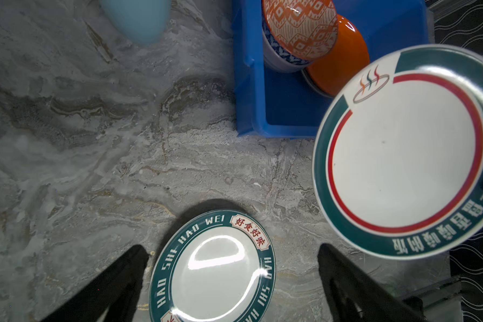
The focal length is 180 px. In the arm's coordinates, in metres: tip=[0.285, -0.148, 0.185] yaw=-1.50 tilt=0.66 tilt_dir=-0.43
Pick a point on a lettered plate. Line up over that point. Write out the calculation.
Lettered plate: pixel (213, 278)
Spot straight below the gripper: (187, 203)
Offset right in the picture: about 0.036 m
Offset up in the picture: about -0.100 m
Picture right, in the arm's axes = (cos(yaw), sin(yaw)) = (cos(-1.50), sin(-1.50)) = (0.071, -0.997)
Picture up, in the arm's axes = (-sin(yaw), cos(yaw)) = (0.997, 0.071)
Move = offset right * picture right + offset up * picture up = 0.036 * (0.071, -0.997) + (-0.100) * (0.997, 0.071) = (-0.097, -0.043) m
Target = tip + move = (0.285, -0.148) + (-0.097, -0.043) = (0.188, -0.191) m
Length of the move = sqrt((-0.097)^2 + (-0.043)^2) = 0.106 m
Lined up to begin with (within 0.02 m)? 0.106 >= 0.02, so no
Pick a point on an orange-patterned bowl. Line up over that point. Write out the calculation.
Orange-patterned bowl: pixel (301, 23)
Spot straight below the gripper: (187, 203)
Offset right in the picture: about 0.157 m
Offset up in the picture: about 0.254 m
Picture right, in the arm's axes = (cos(yaw), sin(yaw)) = (cos(-1.50), sin(-1.50)) = (0.071, -0.997)
Picture up, in the arm's axes = (-sin(yaw), cos(yaw)) = (0.997, 0.071)
Move = offset right * picture right + offset up * picture up = 0.157 * (0.071, -0.997) + 0.254 * (0.997, 0.071) = (0.264, -0.138) m
Target = tip + move = (0.285, -0.148) + (0.264, -0.138) = (0.549, -0.286) m
Length of the move = sqrt(0.264^2 + (-0.138)^2) = 0.298 m
Lined up to begin with (within 0.02 m)? 0.298 >= 0.02, so no
